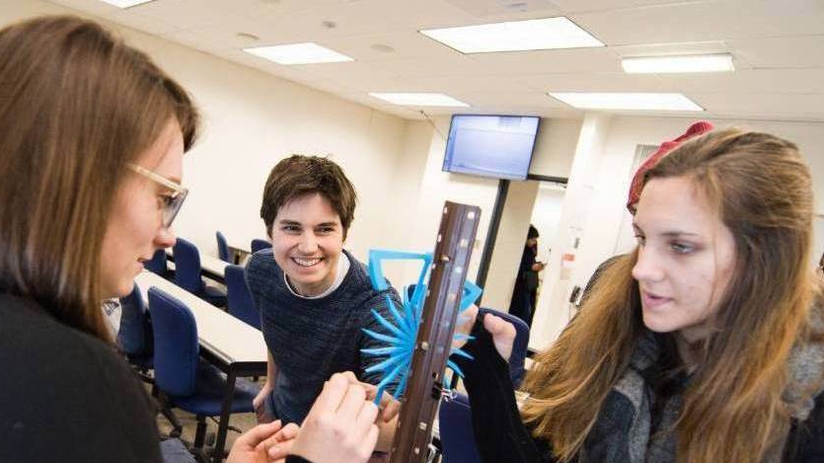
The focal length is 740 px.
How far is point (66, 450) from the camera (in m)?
0.743
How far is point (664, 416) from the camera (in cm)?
118.2
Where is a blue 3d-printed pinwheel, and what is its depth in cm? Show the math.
Pixel: (404, 324)
Edge pixels: (394, 395), (414, 253)
Span in the image = √((414 − 394)² + (395 − 253)²) = 143 px
Actual span ≈ 19.6 cm
Distance from the camera = focal length × actual span ÷ span in the image = 740 × 19.6 ÷ 143 = 101.4 cm
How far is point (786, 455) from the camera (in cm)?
107.5
